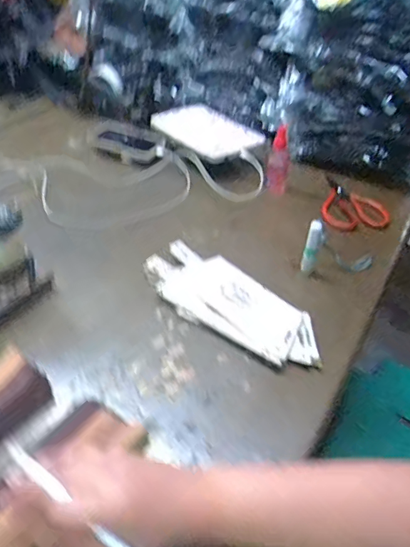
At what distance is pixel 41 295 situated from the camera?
0.630m

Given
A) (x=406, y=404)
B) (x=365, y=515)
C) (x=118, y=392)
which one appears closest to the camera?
(x=365, y=515)

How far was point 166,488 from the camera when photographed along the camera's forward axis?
0.341 m

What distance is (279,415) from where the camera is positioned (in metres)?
0.518

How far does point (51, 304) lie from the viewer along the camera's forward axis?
62.6 cm

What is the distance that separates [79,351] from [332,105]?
619mm

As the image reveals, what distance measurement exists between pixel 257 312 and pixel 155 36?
2.464 feet

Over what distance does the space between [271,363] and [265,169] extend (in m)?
0.445

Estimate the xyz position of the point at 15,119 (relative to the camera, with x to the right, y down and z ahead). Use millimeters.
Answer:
(-499, -404, 1219)

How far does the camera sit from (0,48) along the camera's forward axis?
116.3 cm

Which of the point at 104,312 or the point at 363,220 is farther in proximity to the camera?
the point at 363,220

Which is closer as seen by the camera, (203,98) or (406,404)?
(406,404)

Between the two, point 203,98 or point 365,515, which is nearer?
point 365,515

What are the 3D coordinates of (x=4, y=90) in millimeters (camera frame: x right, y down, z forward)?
(-514, -469, 1186)

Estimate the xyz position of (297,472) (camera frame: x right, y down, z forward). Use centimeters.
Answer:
(7.0, 15.2, 36.6)

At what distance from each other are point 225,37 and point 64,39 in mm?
464

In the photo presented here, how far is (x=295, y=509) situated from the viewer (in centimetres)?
35.6

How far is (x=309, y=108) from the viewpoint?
0.884 meters

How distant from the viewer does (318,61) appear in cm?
81.7

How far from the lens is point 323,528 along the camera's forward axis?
0.351 meters

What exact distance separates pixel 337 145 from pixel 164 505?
743 millimetres

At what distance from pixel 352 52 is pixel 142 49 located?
53.2cm

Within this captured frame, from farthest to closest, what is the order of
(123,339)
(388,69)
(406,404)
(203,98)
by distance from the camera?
(203,98) → (406,404) → (388,69) → (123,339)
